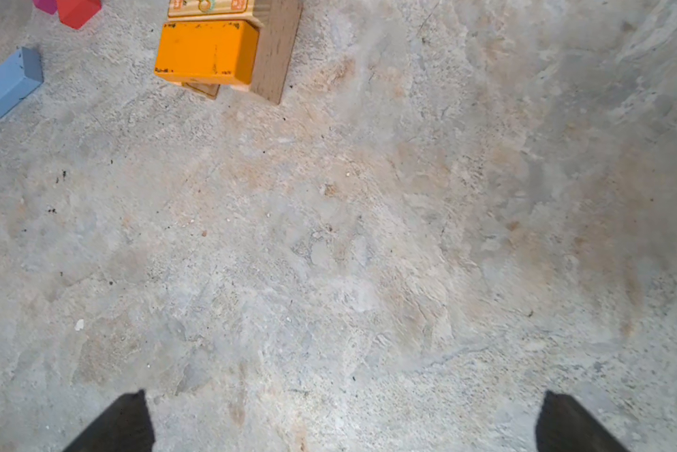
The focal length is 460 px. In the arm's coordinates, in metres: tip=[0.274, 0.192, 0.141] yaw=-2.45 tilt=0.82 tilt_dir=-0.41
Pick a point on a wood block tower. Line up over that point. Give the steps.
Wood block tower: pixel (224, 31)
Where the gripper would land: (460, 344)
Offset right in the picture: about -0.101 m
Offset up in the picture: about 0.145 m
Picture right, in the arm's axes = (cos(yaw), sin(yaw)) = (cos(-2.45), sin(-2.45)) = (-0.770, -0.638)
Picture up, in the arm's axes = (-sin(yaw), cos(yaw)) = (0.638, -0.770)
Move = offset right * picture right + offset up * picture up = -0.101 * (-0.770, -0.638) + 0.145 * (0.638, -0.770) = (0.170, -0.047) m
Goal = tip + move = (0.274, 0.192) + (0.170, -0.047) = (0.444, 0.145) m
Distance to move = sqrt(0.170^2 + (-0.047)^2) = 0.176 m
Lined up before moving (within 0.02 m)? 0.176 >= 0.02, so no
